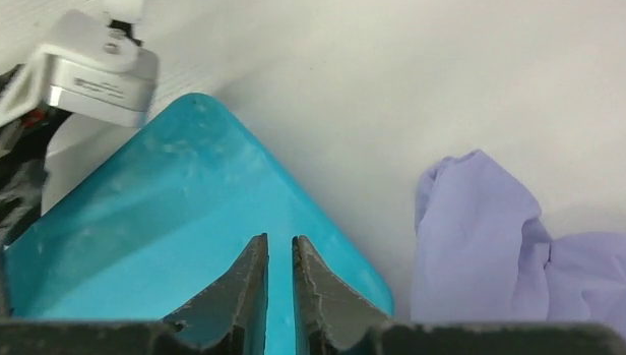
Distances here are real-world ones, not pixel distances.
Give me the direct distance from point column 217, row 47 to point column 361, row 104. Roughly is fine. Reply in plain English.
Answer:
Straight-line distance, point column 217, row 47 to point column 361, row 104: 11 centimeters.
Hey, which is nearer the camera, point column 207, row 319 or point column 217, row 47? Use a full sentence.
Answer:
Comparing point column 207, row 319 with point column 217, row 47, the nearer to the camera is point column 207, row 319.
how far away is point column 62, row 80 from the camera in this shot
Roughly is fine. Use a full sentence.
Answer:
The camera is separated from point column 62, row 80 by 16 centimeters.
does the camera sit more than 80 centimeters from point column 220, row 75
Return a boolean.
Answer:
False
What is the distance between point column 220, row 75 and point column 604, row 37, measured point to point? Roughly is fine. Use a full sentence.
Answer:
The segment joining point column 220, row 75 and point column 604, row 37 has a length of 29 centimeters.
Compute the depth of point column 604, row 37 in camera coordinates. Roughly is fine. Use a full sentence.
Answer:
The estimated depth of point column 604, row 37 from the camera is 35 centimeters.
